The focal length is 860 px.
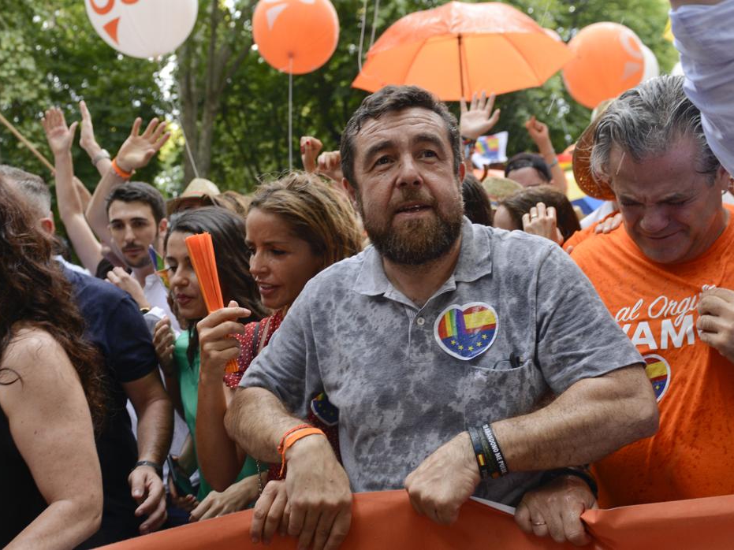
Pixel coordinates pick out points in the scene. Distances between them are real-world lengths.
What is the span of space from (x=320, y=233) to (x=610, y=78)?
6.93 m

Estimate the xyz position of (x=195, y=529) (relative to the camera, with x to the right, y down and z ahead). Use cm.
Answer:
(-42, 62, 210)

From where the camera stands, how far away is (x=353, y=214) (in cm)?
328

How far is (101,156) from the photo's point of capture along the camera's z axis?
19.8ft

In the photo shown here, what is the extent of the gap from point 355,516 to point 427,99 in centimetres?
112

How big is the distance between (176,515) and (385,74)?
16.1ft

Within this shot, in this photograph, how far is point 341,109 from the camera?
1857 centimetres

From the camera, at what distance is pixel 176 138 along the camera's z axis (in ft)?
60.1

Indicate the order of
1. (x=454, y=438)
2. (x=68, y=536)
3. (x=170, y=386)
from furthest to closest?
(x=170, y=386) → (x=68, y=536) → (x=454, y=438)

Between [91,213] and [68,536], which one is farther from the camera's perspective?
[91,213]

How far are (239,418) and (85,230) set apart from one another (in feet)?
11.7

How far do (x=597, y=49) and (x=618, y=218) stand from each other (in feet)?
22.6

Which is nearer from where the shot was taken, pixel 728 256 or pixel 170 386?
pixel 728 256

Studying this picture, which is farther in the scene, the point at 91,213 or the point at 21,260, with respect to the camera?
the point at 91,213

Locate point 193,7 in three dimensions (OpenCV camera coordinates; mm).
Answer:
(-1584, -2445, 7838)

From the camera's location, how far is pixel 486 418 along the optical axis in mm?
2000

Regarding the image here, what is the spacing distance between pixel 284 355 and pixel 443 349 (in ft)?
1.53

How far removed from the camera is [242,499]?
274 centimetres

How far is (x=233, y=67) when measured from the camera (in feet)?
52.7

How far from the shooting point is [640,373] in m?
1.93

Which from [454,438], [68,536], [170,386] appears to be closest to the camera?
[454,438]

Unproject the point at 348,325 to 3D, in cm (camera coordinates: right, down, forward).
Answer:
(-5, 13, 218)

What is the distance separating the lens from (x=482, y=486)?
6.67 feet
